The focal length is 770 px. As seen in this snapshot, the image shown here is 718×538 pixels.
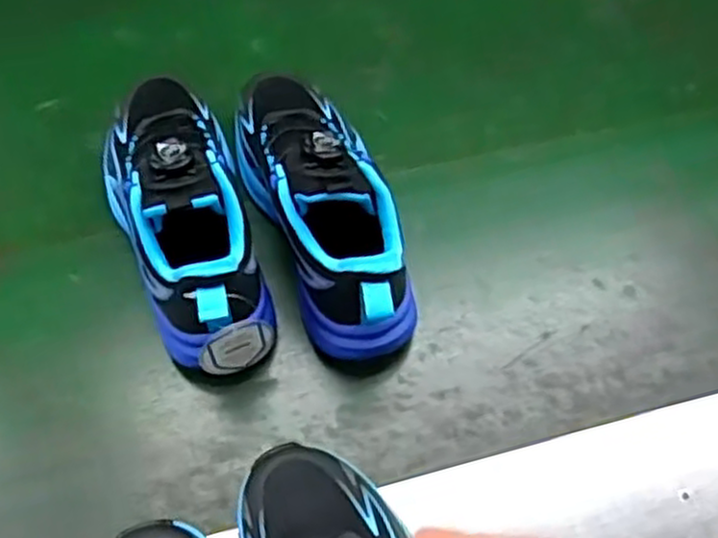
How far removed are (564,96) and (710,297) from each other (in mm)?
203

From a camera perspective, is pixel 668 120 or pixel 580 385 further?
pixel 668 120

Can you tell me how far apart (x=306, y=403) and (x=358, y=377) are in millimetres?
40

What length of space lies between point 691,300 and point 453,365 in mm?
188

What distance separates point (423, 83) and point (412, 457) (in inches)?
13.08

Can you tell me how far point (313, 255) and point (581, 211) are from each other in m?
0.241

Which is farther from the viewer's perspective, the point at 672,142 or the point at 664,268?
the point at 672,142

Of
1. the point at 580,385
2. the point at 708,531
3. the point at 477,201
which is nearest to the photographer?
the point at 708,531

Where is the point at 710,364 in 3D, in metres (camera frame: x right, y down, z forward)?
(0.247, 0.067, 0.538)

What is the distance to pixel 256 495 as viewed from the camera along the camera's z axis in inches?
16.17

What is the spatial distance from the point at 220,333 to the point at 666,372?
30.7 centimetres

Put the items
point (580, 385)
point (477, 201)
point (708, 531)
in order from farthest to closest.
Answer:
point (477, 201) > point (580, 385) > point (708, 531)

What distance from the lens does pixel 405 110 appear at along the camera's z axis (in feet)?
2.122

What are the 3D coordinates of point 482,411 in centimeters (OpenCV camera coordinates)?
(8.2, 9.5, 51.0)

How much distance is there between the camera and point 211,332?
472 mm

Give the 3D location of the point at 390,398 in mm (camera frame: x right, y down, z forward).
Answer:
(21, 87, 515)

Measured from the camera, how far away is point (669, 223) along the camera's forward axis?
59.5cm

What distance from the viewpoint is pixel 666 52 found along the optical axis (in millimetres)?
666

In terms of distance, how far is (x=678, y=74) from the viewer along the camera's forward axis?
0.660m

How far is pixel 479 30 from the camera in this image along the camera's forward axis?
2.314ft

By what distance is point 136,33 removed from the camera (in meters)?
0.686

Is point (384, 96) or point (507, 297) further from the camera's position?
point (384, 96)

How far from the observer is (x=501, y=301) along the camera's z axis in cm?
55.7
